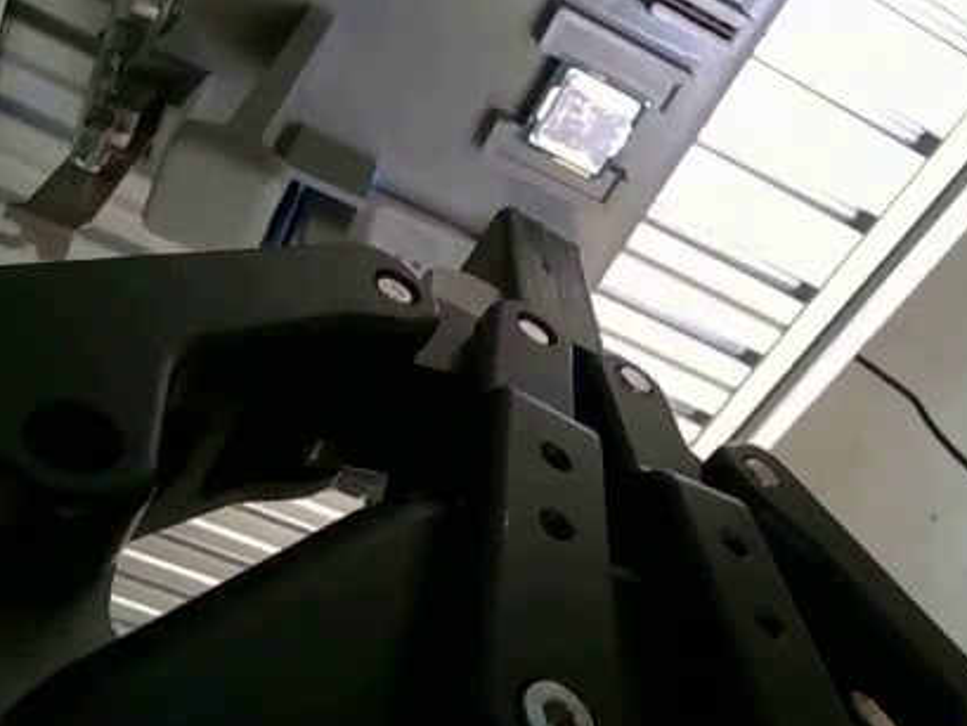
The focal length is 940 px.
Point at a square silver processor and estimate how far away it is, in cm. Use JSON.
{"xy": [580, 121], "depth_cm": 34.7}
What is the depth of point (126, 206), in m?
0.389
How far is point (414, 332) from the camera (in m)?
0.111
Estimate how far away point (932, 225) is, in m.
0.388
